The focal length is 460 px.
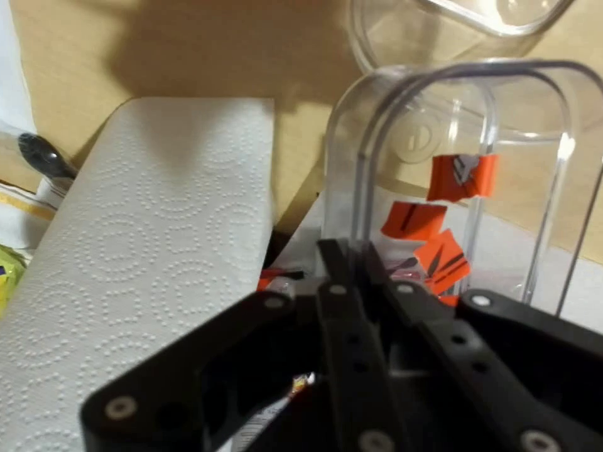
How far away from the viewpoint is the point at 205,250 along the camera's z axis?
0.276 meters

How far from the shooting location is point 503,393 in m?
0.083

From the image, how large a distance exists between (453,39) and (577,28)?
0.062 m

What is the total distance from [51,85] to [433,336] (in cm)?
34.8

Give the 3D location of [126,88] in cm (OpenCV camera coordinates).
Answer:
(-12.9, -10.1, 33.1)

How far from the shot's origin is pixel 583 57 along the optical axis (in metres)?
0.273

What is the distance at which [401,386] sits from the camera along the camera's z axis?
95 millimetres

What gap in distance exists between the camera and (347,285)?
134mm

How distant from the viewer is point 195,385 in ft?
0.297

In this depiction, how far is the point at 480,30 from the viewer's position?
0.884 feet

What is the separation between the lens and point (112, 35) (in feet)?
0.991

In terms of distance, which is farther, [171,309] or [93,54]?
[93,54]

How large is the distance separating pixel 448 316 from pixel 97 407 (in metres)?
0.084

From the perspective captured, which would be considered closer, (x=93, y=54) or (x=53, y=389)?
(x=53, y=389)

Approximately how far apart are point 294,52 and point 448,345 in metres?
0.242

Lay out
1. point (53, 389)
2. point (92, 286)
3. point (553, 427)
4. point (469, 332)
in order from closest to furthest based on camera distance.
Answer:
point (553, 427) → point (469, 332) → point (53, 389) → point (92, 286)

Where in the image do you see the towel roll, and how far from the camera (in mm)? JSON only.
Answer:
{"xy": [142, 251], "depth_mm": 262}

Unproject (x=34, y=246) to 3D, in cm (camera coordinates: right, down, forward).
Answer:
(-27.7, 2.1, 45.7)
